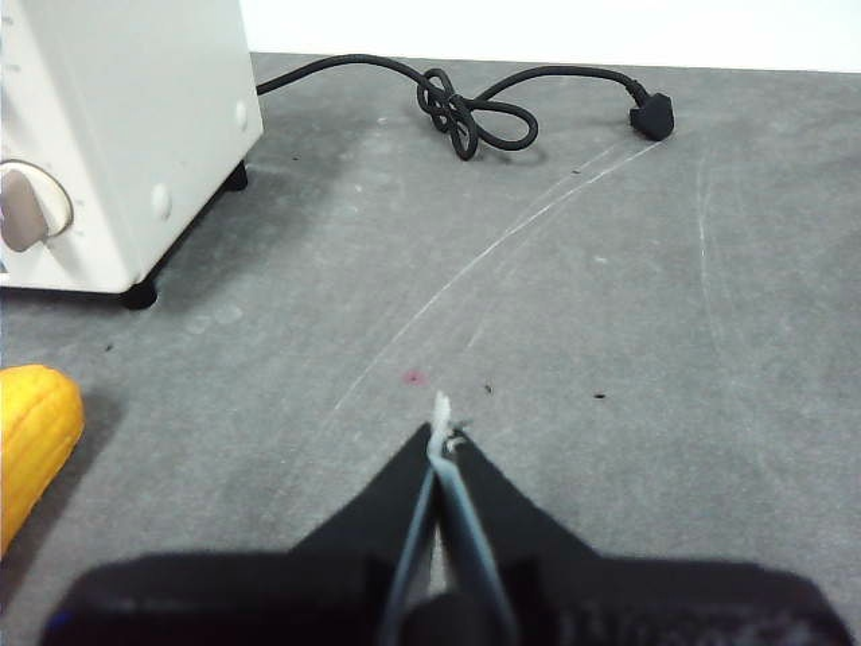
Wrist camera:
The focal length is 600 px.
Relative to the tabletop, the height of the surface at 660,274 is 0 centimetres.
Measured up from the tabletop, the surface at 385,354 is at 0 centimetres.
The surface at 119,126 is 10 centimetres above the tabletop.
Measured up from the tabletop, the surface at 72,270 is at 4 centimetres.
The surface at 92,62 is 13 centimetres above the tabletop.
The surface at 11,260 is 5 centimetres above the tabletop.
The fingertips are 10 centimetres off the tabletop.
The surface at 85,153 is 10 centimetres above the tabletop.
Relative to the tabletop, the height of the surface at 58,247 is 6 centimetres.
